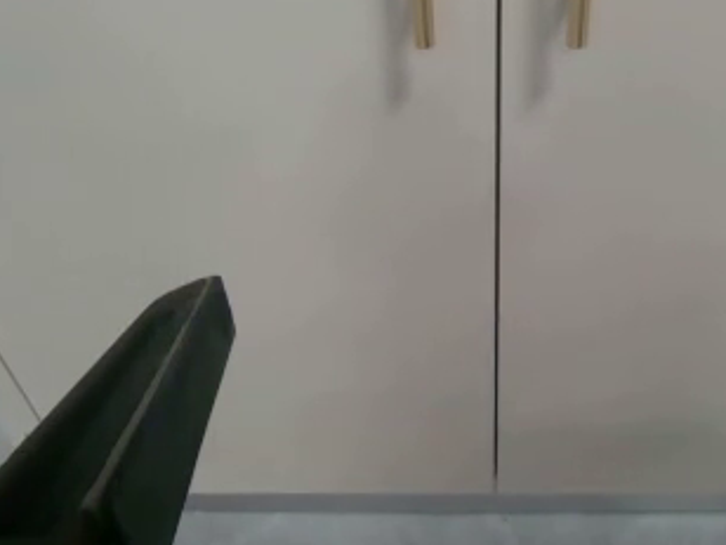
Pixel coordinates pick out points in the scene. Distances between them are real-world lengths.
distance pixel [83, 208] to pixel [69, 258]: 5 cm
closer to camera (pixel [83, 36] vs pixel [69, 258]): Pixel [83, 36]
pixel [571, 506] camera distance: 74 cm
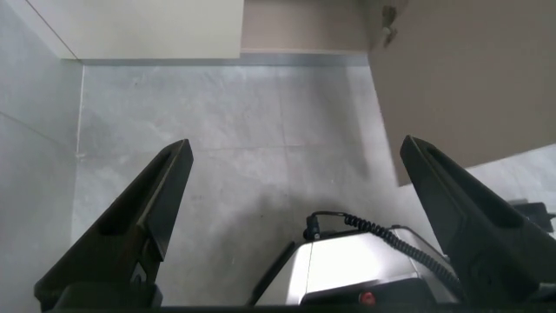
distance pixel [65, 241] to pixel [247, 109]: 54 cm
closer to camera (pixel [236, 120] vs pixel [65, 241]): Pixel [65, 241]
pixel [19, 294] camera distance: 49 cm
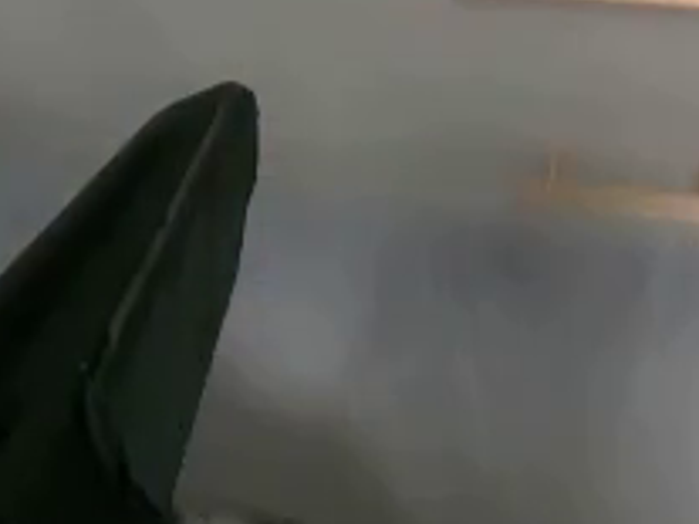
distance pixel [514, 258] to pixel [467, 150]: 11 cm
closer to camera (pixel [271, 194] vs pixel [467, 150]): Pixel [467, 150]
pixel [342, 123] camera distance: 71 cm
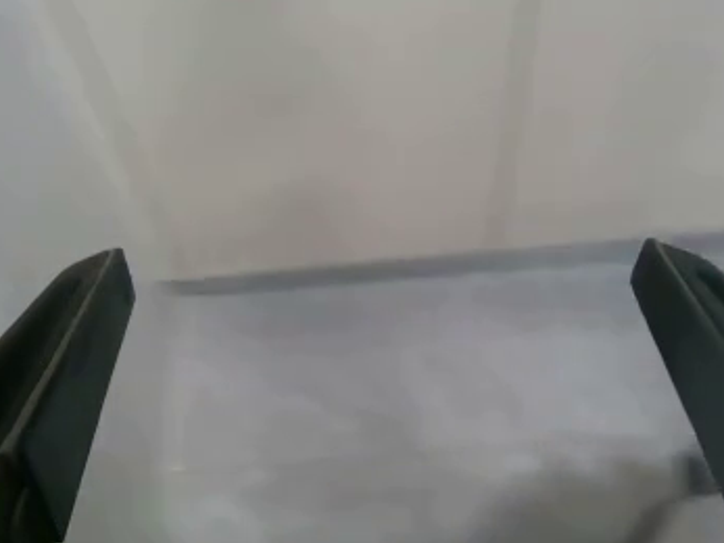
distance pixel [437, 312] to pixel [591, 326]: 20 cm
pixel [407, 473] camera distance: 79 cm
